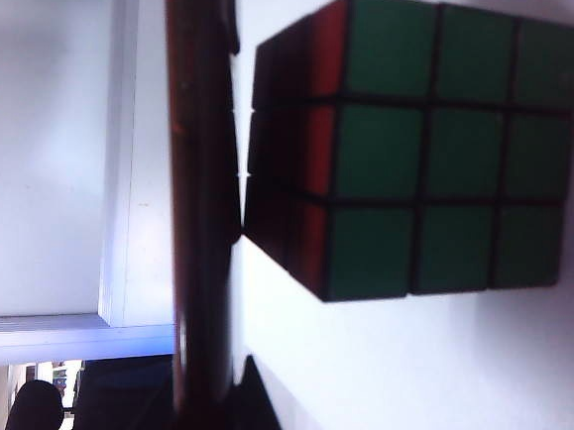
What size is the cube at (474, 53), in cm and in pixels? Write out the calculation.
Actual span ~ 1.9 cm
Endpoints: (471, 100), (478, 9)
Span in the image = sqrt((478 - 471)**2 + (100 - 9)**2) = 91 px
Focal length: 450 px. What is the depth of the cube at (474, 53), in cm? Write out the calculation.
Distance = focal length * actual span / span in the image = 450 * 1.9 / 91 = 9.4 cm
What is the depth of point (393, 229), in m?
0.090
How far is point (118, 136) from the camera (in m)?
0.620
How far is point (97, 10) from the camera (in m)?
0.619
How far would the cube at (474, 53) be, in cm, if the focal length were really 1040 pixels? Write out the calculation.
Distance = focal length * actual span / span in the image = 1040 * 1.9 / 91 = 21.7 cm
